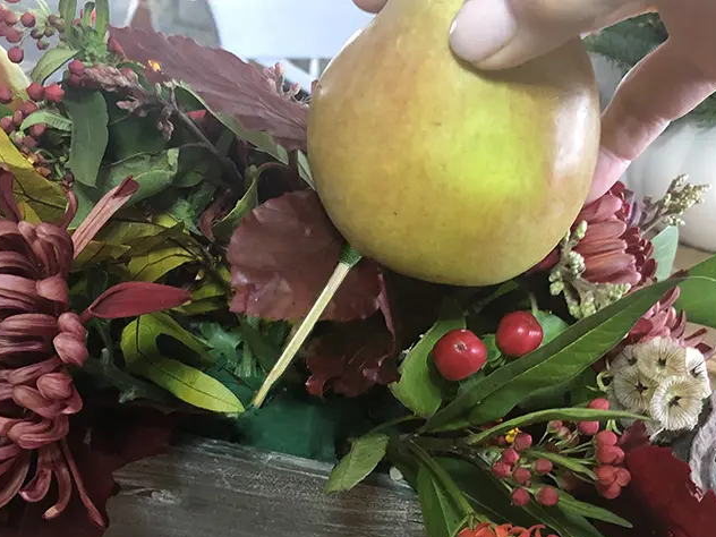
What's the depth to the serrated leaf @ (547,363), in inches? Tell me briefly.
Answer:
The z-distance from the camera to the serrated leaf @ (547,363) is 12.6 inches.
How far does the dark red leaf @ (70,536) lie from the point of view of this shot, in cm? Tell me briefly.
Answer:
The depth of the dark red leaf @ (70,536) is 34.4 centimetres.
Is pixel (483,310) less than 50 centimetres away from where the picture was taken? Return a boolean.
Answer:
true
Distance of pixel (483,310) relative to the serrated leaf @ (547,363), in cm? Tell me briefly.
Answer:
The actual distance between the serrated leaf @ (547,363) and pixel (483,310) is close to 6.7 centimetres.
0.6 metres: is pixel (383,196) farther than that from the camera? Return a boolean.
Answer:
false
